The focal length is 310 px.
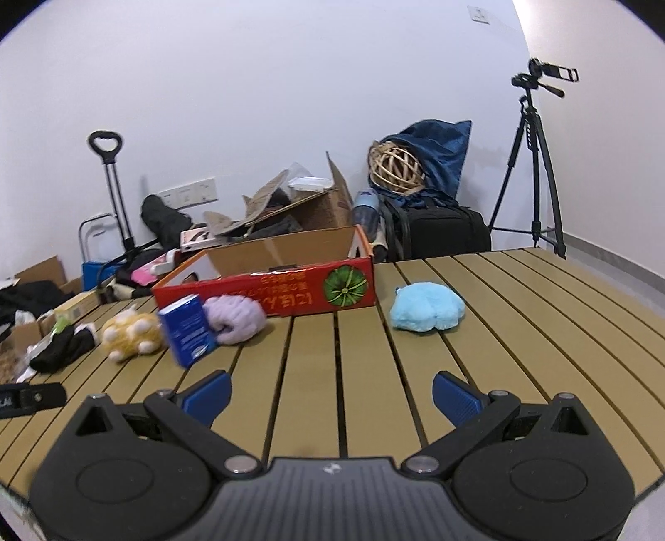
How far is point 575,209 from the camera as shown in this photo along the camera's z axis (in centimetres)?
128.4

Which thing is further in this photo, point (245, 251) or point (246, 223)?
point (246, 223)

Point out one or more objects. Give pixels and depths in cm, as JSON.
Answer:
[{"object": "blue carton", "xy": [187, 331], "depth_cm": 33.4}, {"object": "tripod", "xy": [536, 167], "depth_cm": 80.0}]

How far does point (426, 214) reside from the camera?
0.78 metres

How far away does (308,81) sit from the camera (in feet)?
3.08

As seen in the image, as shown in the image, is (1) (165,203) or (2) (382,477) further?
(1) (165,203)

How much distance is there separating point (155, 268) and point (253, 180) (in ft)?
1.96

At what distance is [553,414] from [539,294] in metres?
0.40

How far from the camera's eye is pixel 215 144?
3.342 ft

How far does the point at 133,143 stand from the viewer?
97.9 centimetres

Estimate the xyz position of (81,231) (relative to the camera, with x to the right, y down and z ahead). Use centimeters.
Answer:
(-120.1, -32.7, 108.0)

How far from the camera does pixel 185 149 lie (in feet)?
3.34

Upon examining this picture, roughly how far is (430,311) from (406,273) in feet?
0.67

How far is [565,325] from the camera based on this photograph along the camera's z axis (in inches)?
11.88

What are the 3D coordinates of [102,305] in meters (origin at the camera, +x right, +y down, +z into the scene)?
(-0.602, 0.014, 0.637)

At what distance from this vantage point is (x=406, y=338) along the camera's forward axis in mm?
341

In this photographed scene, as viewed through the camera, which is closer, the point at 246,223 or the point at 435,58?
the point at 246,223

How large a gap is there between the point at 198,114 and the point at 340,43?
616 millimetres
